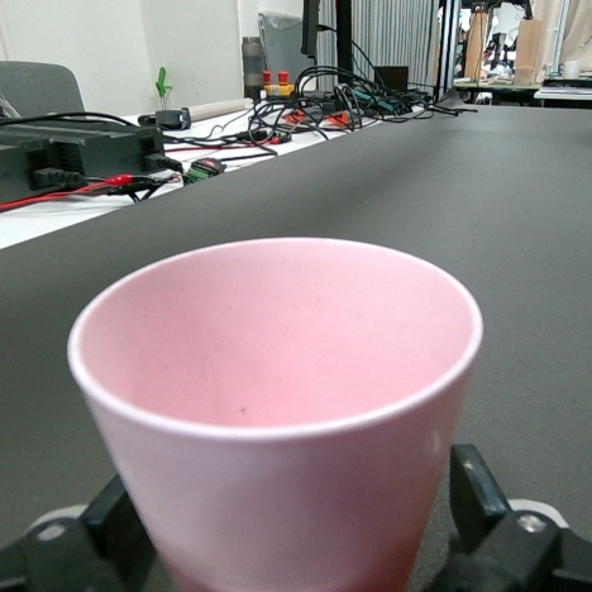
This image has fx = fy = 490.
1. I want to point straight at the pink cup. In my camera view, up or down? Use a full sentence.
For the fingers to point right at the pink cup, the wrist-cam view says move up.
